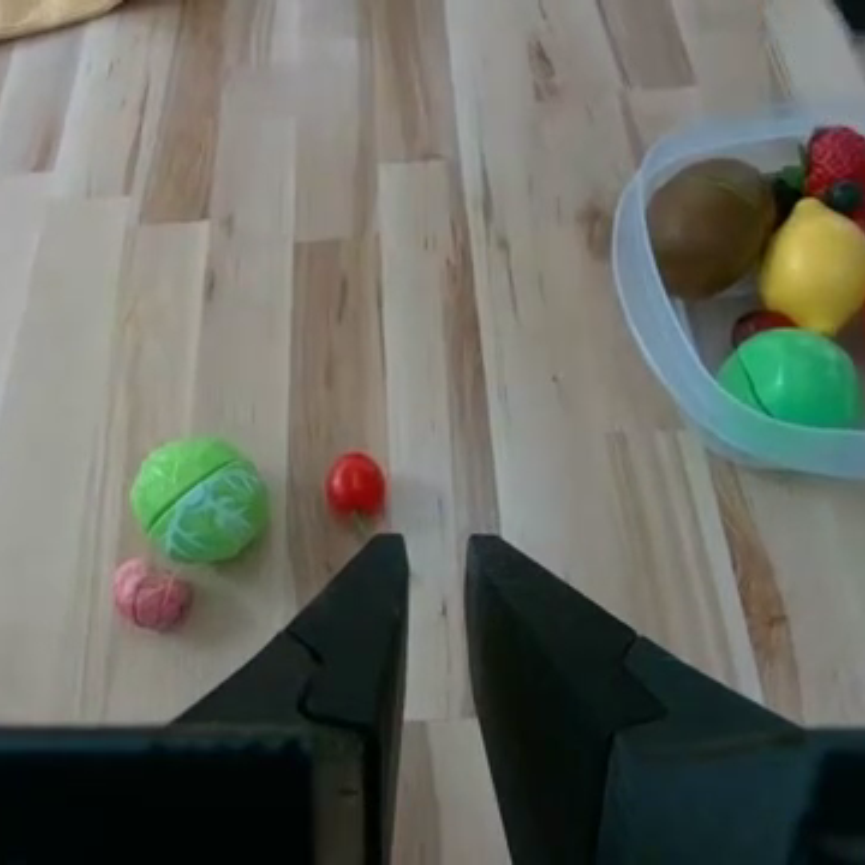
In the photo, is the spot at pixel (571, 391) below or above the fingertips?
Above.

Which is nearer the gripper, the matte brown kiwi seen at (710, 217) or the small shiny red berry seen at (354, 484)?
The small shiny red berry.

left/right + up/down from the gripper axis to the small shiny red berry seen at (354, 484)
Left: 2.0cm and down: 6.3cm.

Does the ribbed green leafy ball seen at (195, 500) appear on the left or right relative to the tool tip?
Left.

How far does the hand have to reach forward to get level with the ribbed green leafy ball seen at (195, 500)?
About 15.8cm.

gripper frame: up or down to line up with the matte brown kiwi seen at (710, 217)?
Up.

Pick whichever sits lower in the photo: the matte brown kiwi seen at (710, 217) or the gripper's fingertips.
The gripper's fingertips.

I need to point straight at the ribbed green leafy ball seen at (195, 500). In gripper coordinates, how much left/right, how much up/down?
Left: 7.6cm and down: 6.0cm.

